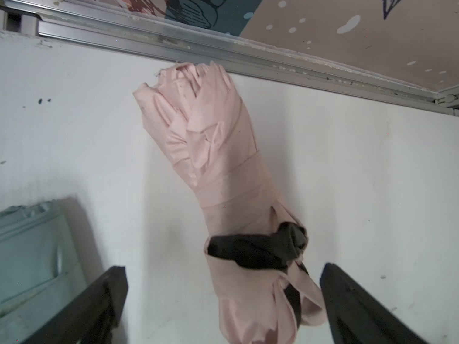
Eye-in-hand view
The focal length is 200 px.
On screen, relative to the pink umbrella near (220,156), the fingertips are lower.
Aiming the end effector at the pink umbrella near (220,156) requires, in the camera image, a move up.
